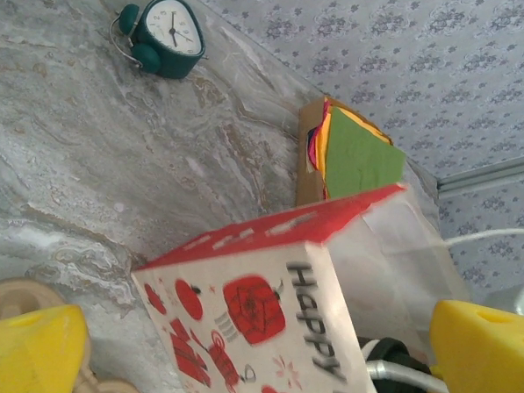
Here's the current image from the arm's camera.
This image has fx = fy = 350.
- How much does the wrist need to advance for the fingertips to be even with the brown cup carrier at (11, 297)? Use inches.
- 5.2 in from the fingertips.
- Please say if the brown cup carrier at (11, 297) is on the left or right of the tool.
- Left, that's it.
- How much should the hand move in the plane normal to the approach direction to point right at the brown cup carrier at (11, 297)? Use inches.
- Move 7.4 in to the left and 4.6 in down.
